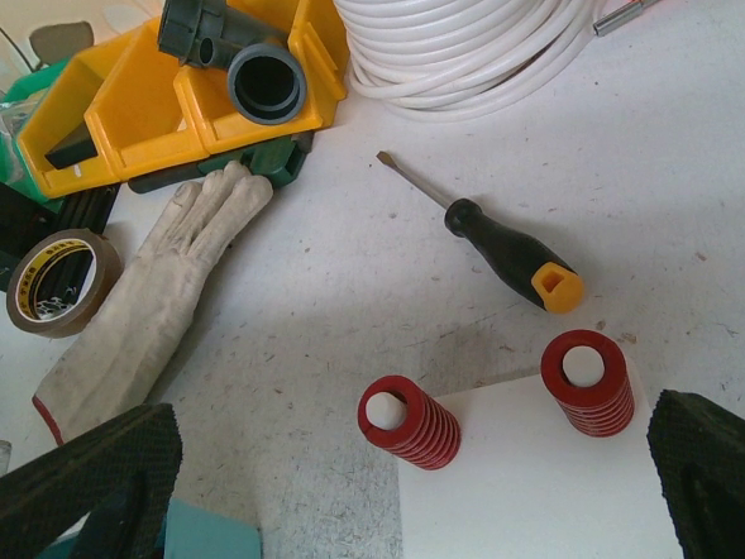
Prompt: How far do the arm's fingertips sit from the work glove?
Response: 34.8 centimeters

Prompt: The small red spring at (x=425, y=439): how far in front of the fingers, along the direction the hand points?
Response: 7.6 centimeters

Prompt: Work out how much the end effector should move sideways and vertically to point at the small red spring at (x=425, y=439).
Response: 0.8 centimeters right, then 8.7 centimeters down

